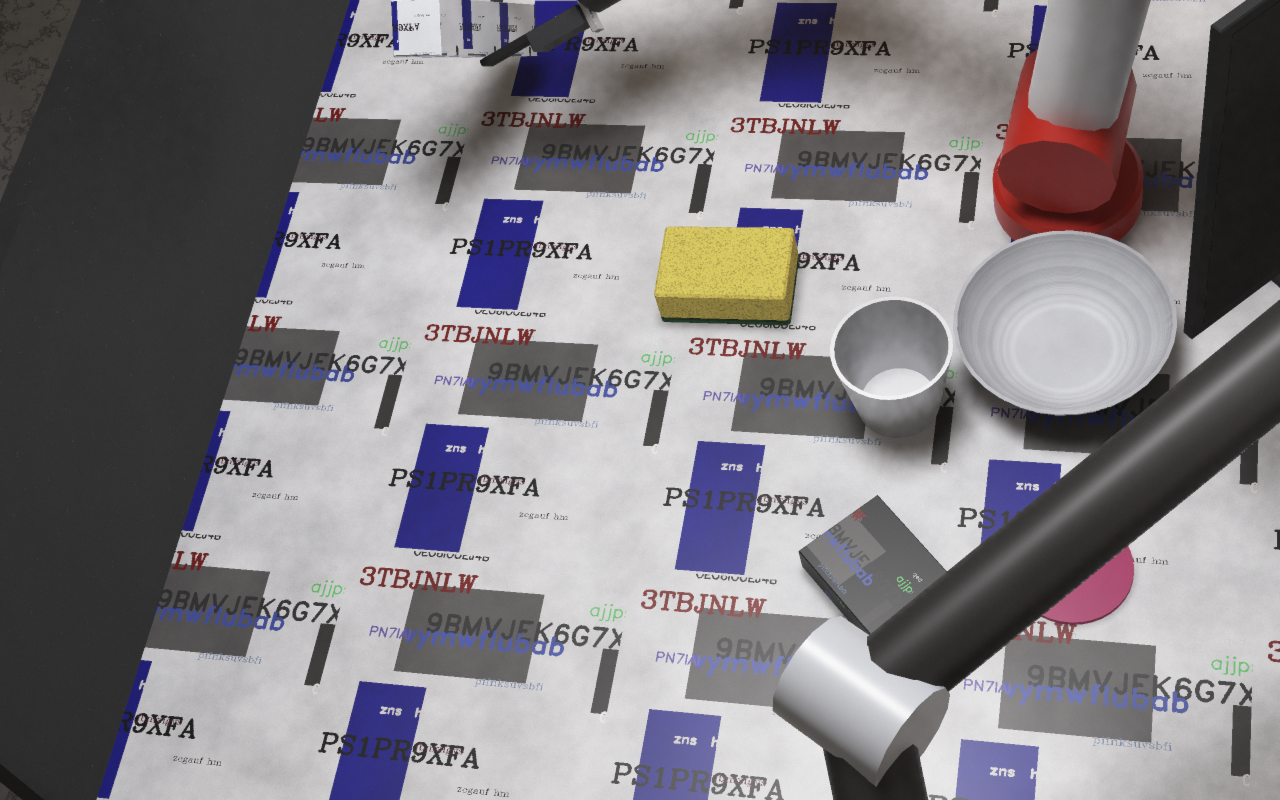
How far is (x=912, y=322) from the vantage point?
1.50m

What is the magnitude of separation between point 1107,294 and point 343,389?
607mm

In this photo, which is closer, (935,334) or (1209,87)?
(1209,87)

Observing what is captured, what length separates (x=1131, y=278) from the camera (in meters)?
1.52

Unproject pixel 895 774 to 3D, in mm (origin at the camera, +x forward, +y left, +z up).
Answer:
(1130, -143, -209)

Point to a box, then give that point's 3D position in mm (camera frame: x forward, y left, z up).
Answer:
[870,565], at (1439, -164, -118)

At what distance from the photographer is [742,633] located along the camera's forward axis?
1.46 meters

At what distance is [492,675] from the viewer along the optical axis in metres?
1.48

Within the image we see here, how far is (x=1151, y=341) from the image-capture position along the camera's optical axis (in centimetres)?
149.9

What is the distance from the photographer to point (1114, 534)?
3.681 ft

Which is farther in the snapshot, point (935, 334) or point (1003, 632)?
point (935, 334)

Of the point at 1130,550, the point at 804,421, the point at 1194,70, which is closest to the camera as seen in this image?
the point at 1130,550

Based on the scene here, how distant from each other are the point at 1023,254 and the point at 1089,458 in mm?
430

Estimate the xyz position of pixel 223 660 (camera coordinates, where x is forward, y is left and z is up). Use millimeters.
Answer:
(1524, 314, -196)

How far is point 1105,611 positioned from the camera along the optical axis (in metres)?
1.41

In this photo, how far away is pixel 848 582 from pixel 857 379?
0.567 feet

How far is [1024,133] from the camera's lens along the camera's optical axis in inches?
58.44

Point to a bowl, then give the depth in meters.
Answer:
(1065, 322), 1.540 meters

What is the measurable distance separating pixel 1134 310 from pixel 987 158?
0.20 meters
